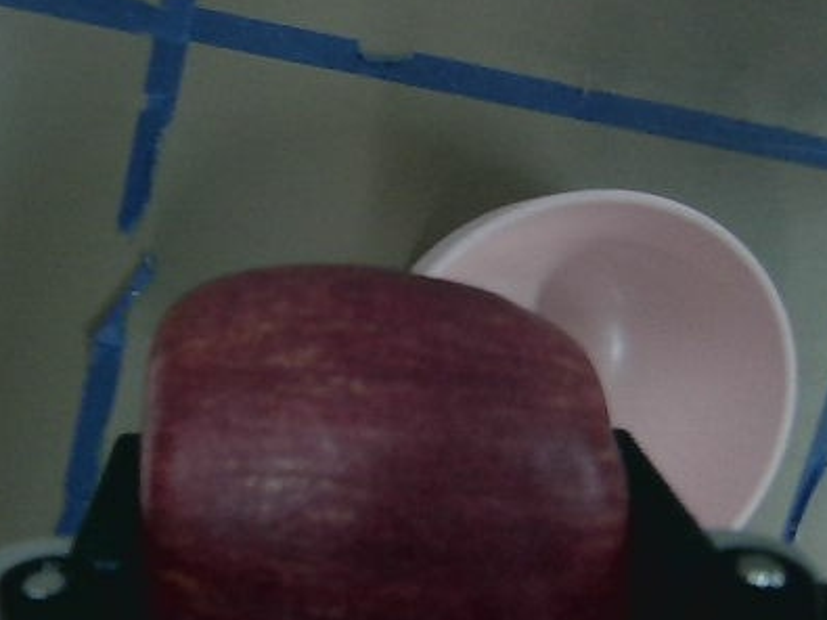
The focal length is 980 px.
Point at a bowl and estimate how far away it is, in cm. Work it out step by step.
Location: (662, 294)
Edge pixels: (519, 204), (785, 439)
Span in pixels = √((785 − 519)² + (439 − 204)²) = 355 px
Actual span ≈ 10.2 cm
Distance = focal length × actual span ÷ span in pixels = 980 × 10.2 ÷ 355 = 28.2 cm
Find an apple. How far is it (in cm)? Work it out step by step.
Location: (388, 482)
Edge pixels: (143, 510), (624, 510)
Span in pixels = 624 − 143 = 481 px
Actual span ≈ 6.1 cm
Distance = focal length × actual span ÷ span in pixels = 980 × 6.1 ÷ 481 = 12.4 cm
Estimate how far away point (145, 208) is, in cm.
28.6
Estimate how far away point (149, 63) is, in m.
0.28
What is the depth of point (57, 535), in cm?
29.9
